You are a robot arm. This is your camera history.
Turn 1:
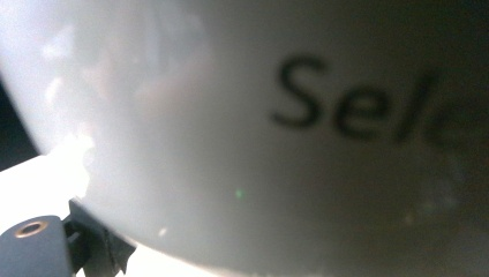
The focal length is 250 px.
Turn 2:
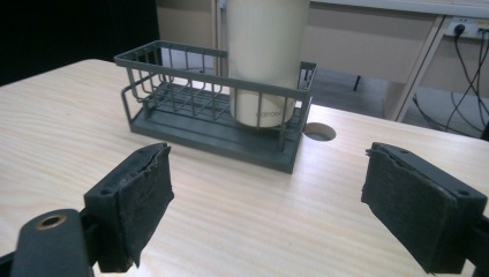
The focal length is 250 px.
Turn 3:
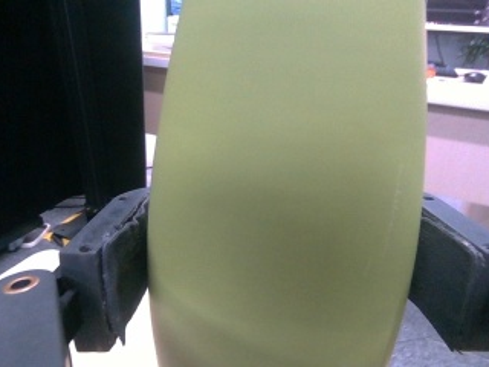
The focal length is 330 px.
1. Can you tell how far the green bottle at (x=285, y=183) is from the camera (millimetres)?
60 mm
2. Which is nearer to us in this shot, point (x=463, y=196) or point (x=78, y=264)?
point (x=78, y=264)
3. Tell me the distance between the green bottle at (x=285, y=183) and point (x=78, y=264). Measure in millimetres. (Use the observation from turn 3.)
44 mm
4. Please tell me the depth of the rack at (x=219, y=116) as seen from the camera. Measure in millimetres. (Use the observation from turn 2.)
340 mm
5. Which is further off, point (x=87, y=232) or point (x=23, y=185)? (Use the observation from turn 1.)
point (x=23, y=185)
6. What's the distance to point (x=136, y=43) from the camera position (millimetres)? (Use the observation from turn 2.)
1447 mm
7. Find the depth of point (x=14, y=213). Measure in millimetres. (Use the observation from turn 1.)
315 mm
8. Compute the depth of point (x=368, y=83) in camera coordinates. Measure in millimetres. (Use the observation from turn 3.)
58 mm
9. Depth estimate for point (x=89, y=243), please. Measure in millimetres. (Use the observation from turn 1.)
70 mm
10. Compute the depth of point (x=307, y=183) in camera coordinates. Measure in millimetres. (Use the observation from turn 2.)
283 mm
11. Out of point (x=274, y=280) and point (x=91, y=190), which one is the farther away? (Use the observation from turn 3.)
point (x=91, y=190)
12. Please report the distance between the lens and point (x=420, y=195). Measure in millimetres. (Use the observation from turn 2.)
71 mm
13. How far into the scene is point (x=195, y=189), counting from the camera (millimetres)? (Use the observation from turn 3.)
65 mm
